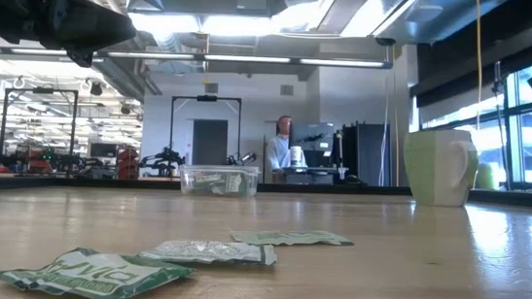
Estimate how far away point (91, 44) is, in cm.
37.3
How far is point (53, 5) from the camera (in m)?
0.314
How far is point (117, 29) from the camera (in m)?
0.350
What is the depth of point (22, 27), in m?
0.338
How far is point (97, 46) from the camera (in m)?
0.375
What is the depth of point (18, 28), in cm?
33.9
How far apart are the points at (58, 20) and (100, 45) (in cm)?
5.7
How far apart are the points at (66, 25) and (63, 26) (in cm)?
0.3
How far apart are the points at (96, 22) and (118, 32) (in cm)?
3.4
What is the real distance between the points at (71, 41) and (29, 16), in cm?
8.9
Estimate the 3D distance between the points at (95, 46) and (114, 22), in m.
0.047
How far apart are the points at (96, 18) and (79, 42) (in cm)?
5.2
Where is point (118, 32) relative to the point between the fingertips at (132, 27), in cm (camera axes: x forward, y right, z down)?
0.8, -2.0, 0.3
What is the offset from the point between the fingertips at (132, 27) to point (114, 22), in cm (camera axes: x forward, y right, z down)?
-1.9, -1.4, 0.1
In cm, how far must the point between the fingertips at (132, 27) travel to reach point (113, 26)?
2.5
